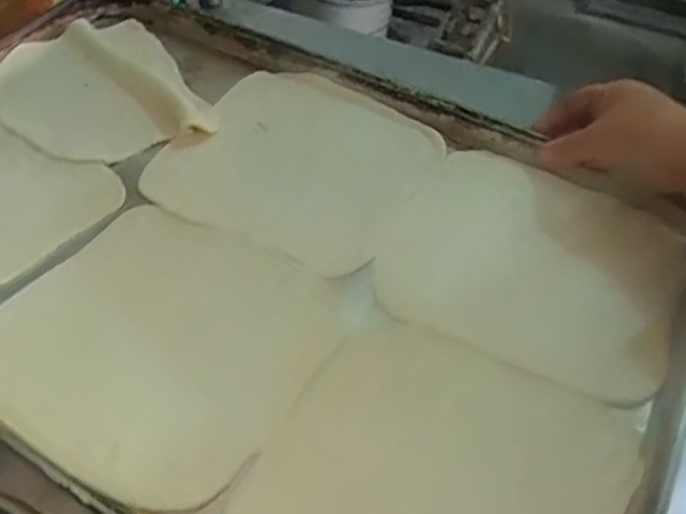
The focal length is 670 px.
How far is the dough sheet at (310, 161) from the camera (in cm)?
53.8
